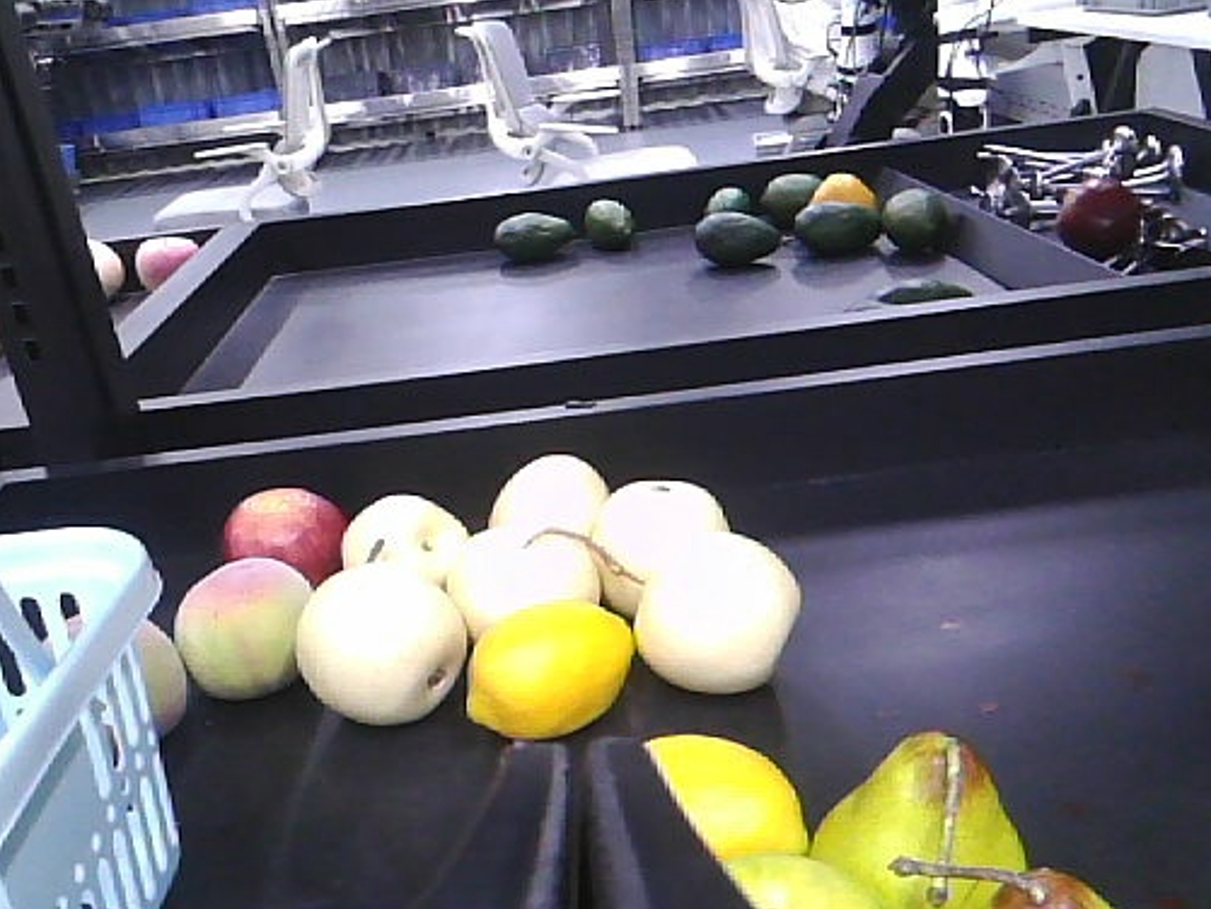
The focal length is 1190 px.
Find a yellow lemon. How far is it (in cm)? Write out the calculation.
Pixel: (552, 670)
Endpoints: (470, 669), (632, 669)
Size in pixels = 632 − 470 = 162 px
True size ≈ 8.2 cm
Depth = focal length × true size ÷ size in pixels = 1190 × 8.2 ÷ 162 = 60.2 cm
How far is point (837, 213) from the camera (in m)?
1.35
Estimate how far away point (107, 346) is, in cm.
88.3
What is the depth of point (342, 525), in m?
0.75
